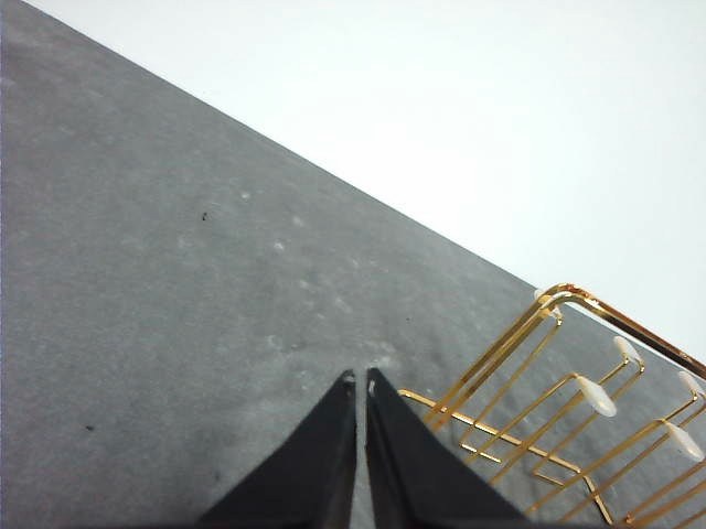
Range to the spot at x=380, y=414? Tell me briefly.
9.8 centimetres.
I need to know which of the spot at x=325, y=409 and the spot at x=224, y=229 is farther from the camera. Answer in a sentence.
I'd go with the spot at x=224, y=229.
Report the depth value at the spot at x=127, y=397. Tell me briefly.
Roughly 28.9 centimetres.
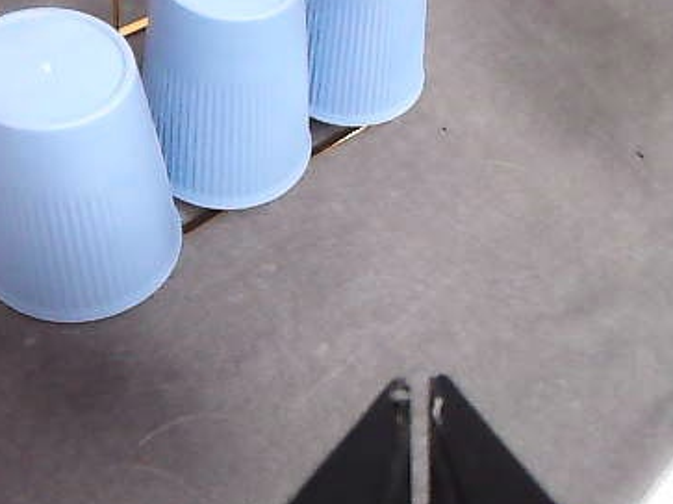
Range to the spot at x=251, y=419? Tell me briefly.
39.7 centimetres.
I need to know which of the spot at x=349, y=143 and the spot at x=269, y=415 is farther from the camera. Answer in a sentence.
I'd go with the spot at x=349, y=143.
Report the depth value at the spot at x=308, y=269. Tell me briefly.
Roughly 43.9 centimetres.
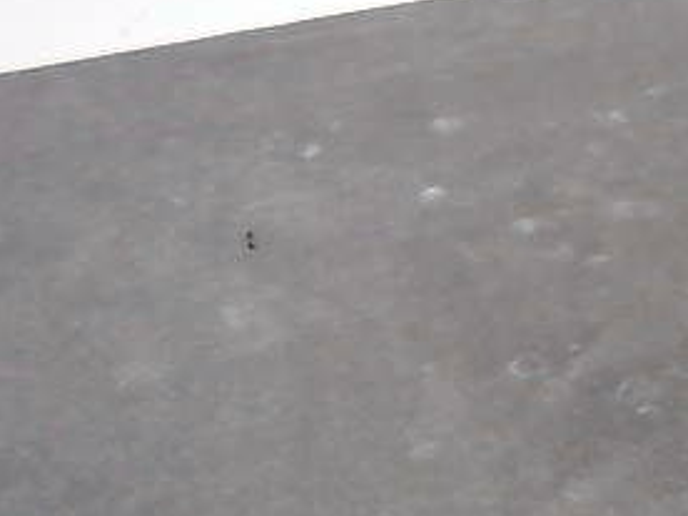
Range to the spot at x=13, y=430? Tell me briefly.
38.6 centimetres.
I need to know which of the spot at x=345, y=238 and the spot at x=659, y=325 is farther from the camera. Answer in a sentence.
I'd go with the spot at x=345, y=238.
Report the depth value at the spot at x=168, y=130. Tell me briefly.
Roughly 59.3 centimetres.
